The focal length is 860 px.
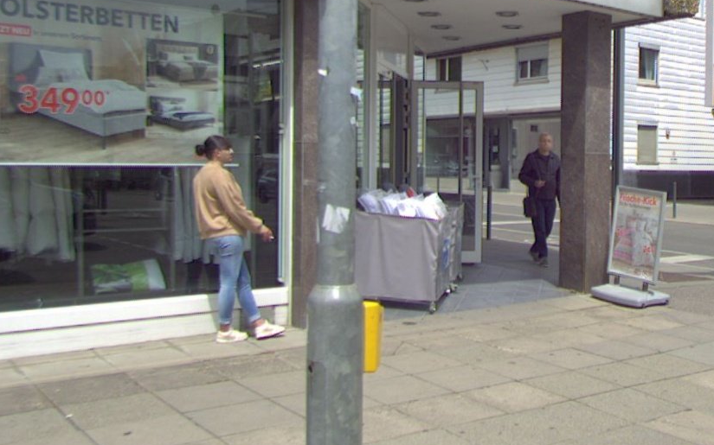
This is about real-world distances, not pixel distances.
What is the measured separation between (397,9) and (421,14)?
0.33m

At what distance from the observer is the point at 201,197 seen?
6.60m

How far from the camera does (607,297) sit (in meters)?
8.39

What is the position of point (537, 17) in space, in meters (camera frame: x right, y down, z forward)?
(2.03, -2.22, 9.38)

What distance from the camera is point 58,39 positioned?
6.36 meters

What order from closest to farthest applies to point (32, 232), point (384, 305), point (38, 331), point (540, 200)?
point (38, 331), point (32, 232), point (384, 305), point (540, 200)

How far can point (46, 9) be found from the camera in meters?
6.31

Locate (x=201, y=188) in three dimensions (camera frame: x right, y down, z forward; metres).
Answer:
(-1.12, -0.25, 6.63)

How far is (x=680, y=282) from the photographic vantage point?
366 inches

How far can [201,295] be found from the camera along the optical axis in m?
6.88

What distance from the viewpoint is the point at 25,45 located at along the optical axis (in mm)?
6272

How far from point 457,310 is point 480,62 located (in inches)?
1039

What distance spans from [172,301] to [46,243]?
1198 mm

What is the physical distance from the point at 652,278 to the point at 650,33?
74.6ft

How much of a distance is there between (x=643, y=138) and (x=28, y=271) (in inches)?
1009

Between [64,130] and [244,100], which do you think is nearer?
[64,130]

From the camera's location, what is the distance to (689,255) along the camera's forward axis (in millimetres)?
12949

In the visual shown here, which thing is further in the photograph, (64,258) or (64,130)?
(64,258)

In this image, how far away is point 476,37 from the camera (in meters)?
11.1

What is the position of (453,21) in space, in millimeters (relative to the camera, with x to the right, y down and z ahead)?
(1135, -2260, 9895)

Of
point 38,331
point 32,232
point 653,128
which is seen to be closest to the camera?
point 38,331

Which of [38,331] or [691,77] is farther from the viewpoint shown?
[691,77]

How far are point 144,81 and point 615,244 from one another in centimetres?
483
